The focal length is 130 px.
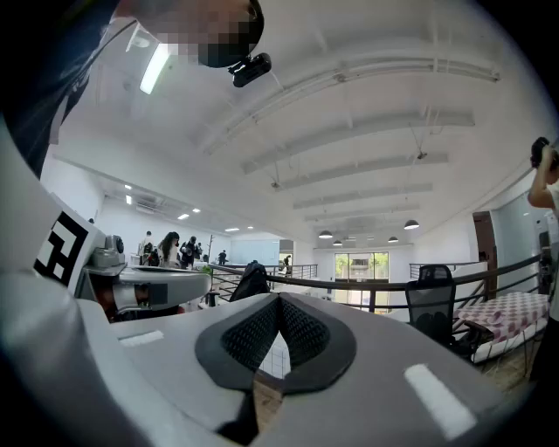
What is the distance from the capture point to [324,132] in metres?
2.16

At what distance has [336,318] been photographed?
0.07 metres

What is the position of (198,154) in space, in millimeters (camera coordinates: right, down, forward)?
(-1809, -1566, 2468)

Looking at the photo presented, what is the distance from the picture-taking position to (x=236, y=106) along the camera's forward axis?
60.71 inches

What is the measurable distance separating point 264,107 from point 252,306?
7.779 ft

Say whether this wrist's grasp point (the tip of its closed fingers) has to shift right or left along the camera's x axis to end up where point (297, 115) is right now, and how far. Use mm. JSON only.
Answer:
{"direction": "right", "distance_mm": 304}

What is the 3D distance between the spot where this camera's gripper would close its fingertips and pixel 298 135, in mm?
2844

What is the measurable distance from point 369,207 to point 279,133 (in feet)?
13.47

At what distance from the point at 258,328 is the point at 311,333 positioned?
3.6 cm

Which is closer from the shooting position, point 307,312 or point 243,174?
point 307,312

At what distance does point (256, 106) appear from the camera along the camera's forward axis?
1564mm

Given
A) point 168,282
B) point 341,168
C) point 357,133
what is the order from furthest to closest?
point 341,168 → point 357,133 → point 168,282

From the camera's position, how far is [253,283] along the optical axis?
4.785ft

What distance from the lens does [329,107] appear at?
5.489 ft

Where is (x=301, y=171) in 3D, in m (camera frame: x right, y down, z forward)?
(0.571, -1.414, 3.309)

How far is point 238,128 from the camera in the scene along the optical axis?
1.94 meters

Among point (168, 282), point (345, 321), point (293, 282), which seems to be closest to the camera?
point (345, 321)

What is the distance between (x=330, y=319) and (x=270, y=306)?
0.04 m

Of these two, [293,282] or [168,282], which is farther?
[293,282]

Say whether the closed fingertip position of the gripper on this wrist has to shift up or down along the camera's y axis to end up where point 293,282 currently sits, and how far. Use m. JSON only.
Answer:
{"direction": "down", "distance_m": 0.619}

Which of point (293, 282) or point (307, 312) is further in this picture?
point (293, 282)

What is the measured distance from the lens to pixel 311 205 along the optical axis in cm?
461.5

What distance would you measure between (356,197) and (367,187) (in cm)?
47.6

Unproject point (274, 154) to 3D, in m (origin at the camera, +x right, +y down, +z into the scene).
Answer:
(-0.120, -1.574, 2.751)

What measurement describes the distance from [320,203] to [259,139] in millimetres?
2945

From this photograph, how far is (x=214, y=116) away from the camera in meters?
1.67

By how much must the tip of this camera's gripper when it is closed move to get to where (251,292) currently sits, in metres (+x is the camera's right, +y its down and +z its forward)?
(-0.329, 0.724, 1.317)
